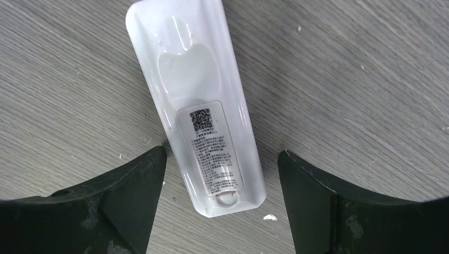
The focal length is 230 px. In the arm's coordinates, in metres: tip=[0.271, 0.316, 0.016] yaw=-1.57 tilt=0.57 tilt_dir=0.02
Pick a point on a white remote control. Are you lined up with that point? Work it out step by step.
White remote control: pixel (196, 95)
Going straight down, the gripper lands at: (221, 153)
Gap right in the image ≈ -0.013 m
Gap up in the image ≈ 0.041 m
Image right, in the arm's axes = (cos(yaw), sin(yaw)) = (cos(-1.57), sin(-1.57)) = (0.001, -1.000)
Image up, in the arm's axes = (-sin(yaw), cos(yaw)) = (1.000, 0.001)
Move = gap right × image right + gap up × image up = -0.013 × (0.001, -1.000) + 0.041 × (1.000, 0.001) = (0.041, 0.013) m
Target = tip + move = (0.271, 0.316) + (0.041, 0.013) = (0.312, 0.329) m
Length of the move = √(0.041² + 0.013²) = 0.043 m
Lined up (within 0.02 m)? 0.043 ≥ 0.02, so no
